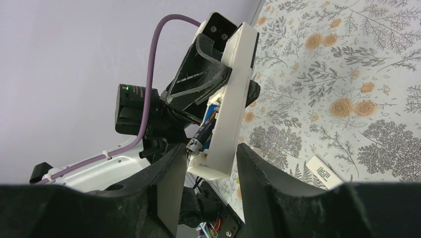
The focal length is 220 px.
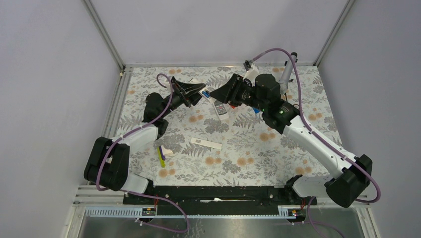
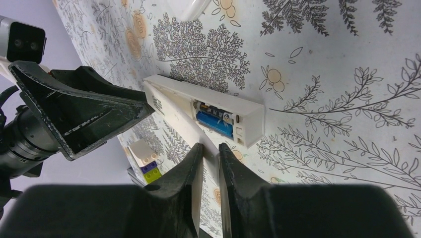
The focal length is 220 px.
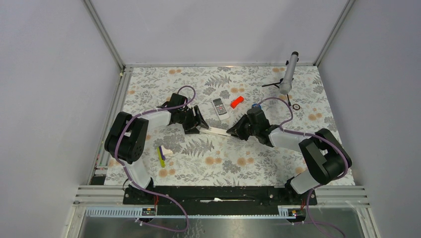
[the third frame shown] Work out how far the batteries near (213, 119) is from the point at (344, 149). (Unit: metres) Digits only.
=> 0.09
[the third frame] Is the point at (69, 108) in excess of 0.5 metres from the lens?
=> no
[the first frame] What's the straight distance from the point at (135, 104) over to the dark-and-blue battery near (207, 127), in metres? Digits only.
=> 0.17
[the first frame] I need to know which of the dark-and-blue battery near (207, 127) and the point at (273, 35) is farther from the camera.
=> point at (273, 35)
